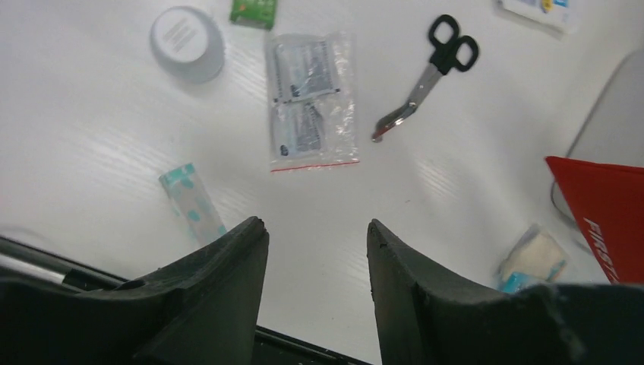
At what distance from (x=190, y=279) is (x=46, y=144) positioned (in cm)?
27.0

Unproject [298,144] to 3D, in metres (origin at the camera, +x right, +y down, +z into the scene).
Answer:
(-0.026, -0.039, 0.311)

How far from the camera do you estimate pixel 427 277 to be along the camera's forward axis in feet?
0.262

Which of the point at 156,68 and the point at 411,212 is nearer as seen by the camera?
the point at 156,68

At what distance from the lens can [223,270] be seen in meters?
0.088

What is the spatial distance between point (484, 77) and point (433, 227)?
0.569ft

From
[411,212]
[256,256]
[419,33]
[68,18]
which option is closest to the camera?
[256,256]

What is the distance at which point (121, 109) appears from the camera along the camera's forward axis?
0.879ft

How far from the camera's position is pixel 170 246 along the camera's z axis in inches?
11.95

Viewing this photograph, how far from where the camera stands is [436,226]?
380 mm

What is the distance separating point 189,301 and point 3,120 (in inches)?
11.57

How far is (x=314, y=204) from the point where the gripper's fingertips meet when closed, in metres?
0.184

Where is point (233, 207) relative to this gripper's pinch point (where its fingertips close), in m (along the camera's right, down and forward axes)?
(-0.083, 0.003, 0.162)

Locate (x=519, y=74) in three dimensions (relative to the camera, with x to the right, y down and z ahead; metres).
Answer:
(0.216, -0.124, 0.364)

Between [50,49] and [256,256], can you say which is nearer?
[256,256]

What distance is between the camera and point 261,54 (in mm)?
287

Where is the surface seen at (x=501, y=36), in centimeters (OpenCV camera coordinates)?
(18.6, -15.9, 34.7)

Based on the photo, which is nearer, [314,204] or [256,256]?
[256,256]

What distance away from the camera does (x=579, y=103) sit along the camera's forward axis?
397mm

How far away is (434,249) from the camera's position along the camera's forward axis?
38.7 cm

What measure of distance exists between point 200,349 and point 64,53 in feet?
0.930

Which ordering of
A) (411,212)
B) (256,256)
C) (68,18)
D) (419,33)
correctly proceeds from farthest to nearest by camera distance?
(411,212) → (419,33) → (68,18) → (256,256)

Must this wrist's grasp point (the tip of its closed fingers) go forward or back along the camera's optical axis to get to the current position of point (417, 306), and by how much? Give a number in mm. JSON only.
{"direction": "back", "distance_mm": 88}

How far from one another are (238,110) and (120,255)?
16.7cm

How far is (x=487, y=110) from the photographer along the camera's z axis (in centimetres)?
36.4

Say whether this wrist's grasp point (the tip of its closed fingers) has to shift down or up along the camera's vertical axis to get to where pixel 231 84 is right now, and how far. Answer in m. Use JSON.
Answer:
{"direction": "up", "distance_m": 0.105}

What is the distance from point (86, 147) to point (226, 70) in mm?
131
